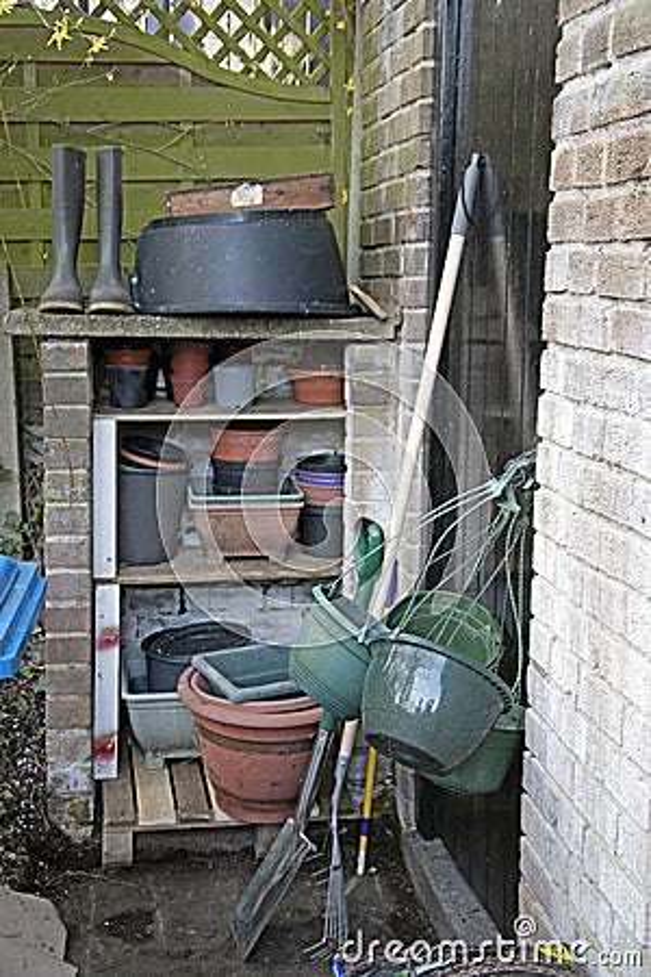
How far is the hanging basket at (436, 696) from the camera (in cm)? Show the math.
Edges: (370, 648), (504, 712)
Actual size ≈ 24.9 cm
Apparent size = sqrt((504 - 370)^2 + (712 - 648)^2) = 148 px
Focal length ≈ 1280 px
Distance from the camera = focal length * actual size / apparent size = 1280 * 24.9 / 148 = 215.4 cm
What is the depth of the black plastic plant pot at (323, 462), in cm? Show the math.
Edges: (295, 467), (345, 467)
Actual size ≈ 13.8 cm
Apparent size = 345 - 295 = 50 px
Distance from the camera = focal length * actual size / apparent size = 1280 * 13.8 / 50 = 353.3 cm
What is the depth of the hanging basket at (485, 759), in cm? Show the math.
Edges: (433, 784), (523, 708)
Actual size ≈ 21.4 cm
Apparent size = sqrt((523 - 433)^2 + (784 - 708)^2) = 118 px
Distance from the camera = focal length * actual size / apparent size = 1280 * 21.4 / 118 = 232.1 cm
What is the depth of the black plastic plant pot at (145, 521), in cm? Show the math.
Edges: (138, 466), (142, 565)
Actual size ≈ 26.3 cm
Apparent size = sqrt((142 - 138)^2 + (565 - 466)^2) = 99 px
Distance from the camera = focal length * actual size / apparent size = 1280 * 26.3 / 99 = 340.0 cm
